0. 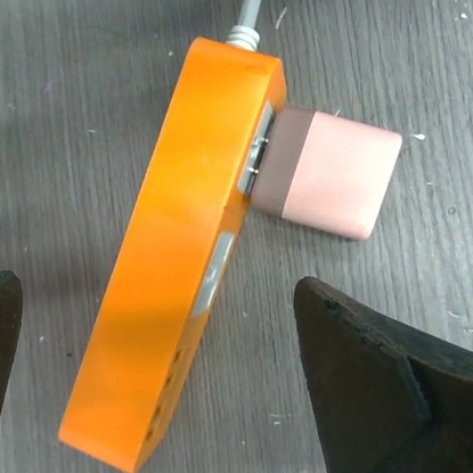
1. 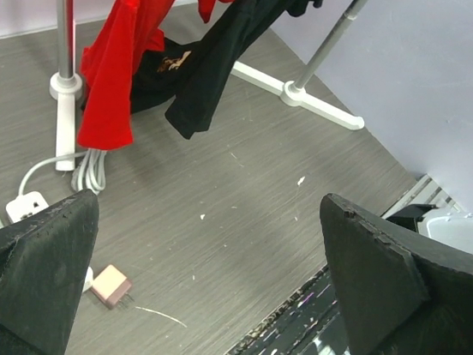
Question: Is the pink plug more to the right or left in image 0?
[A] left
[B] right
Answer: [B] right

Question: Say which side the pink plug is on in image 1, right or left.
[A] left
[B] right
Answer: [A] left

